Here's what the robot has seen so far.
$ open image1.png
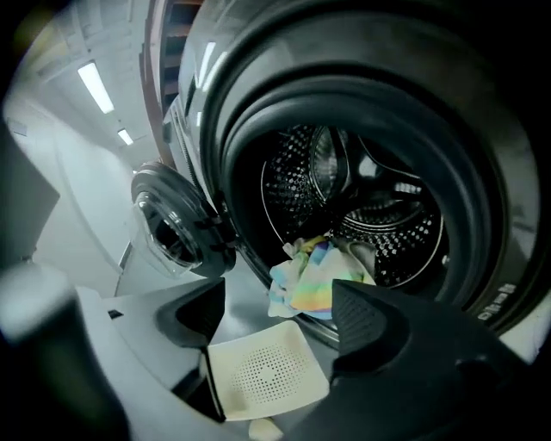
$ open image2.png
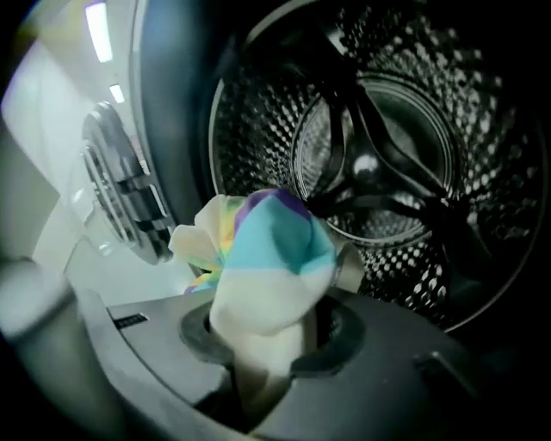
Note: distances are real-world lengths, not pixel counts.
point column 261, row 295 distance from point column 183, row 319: 4.2 cm.
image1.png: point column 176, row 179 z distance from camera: 25.4 cm.
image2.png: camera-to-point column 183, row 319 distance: 4.6 cm.
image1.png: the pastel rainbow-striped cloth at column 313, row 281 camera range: 22.5 cm.
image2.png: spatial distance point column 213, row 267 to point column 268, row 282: 7.0 cm.
